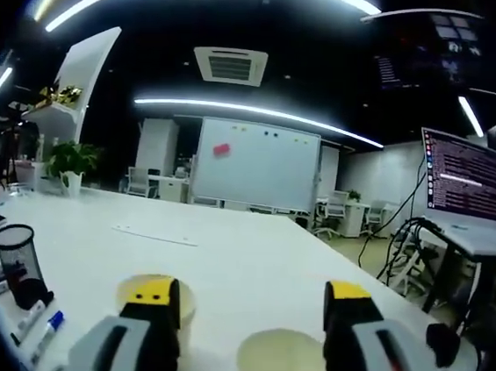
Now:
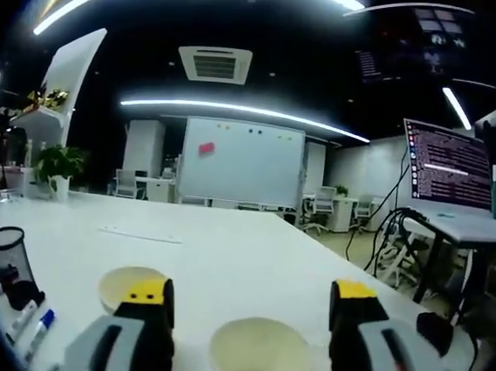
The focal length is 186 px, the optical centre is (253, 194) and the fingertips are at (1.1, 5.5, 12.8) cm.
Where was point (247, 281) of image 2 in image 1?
[260, 287]
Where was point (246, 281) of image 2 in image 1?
[260, 287]
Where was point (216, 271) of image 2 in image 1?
[230, 275]
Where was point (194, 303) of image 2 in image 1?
[209, 307]
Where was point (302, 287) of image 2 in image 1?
[316, 295]
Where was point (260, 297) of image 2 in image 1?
[274, 304]
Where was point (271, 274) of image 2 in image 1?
[285, 280]
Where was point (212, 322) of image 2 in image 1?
[228, 327]
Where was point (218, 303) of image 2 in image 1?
[233, 309]
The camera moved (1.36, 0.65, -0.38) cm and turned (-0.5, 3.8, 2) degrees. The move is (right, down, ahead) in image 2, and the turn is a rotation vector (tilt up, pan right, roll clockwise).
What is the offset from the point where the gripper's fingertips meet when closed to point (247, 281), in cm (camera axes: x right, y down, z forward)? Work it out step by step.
Same point in image 1: (260, 287)
Lens distortion: small
Without the rotation = (260, 287) rotated by (0.5, -3.8, -2) degrees = (251, 285)
Shift in x = 251 - 247 = 4 px, too small to triangulate
Depth ≈ 32.8 cm
Right of the camera ≈ -1.2 cm
Down from the camera ≈ 16.7 cm
Offset = (right, down, depth) - fingertips = (-1.2, 16.7, 32.8) - (1.1, 5.5, 12.8) = (-2.3, 11.2, 20.0) cm
Between the fingers? no
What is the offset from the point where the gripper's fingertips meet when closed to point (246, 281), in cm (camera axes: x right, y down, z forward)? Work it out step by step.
Same point in image 1: (260, 287)
Lens distortion: small
Without the rotation = (260, 287) rotated by (0.5, -3.8, -2) degrees = (251, 285)
Shift in x = 251 - 246 = 5 px, too small to triangulate
Depth ≈ 32.3 cm
Right of the camera ≈ -1.3 cm
Down from the camera ≈ 16.7 cm
Offset = (right, down, depth) - fingertips = (-1.3, 16.7, 32.3) - (1.1, 5.5, 12.8) = (-2.4, 11.2, 19.5) cm
Between the fingers? no
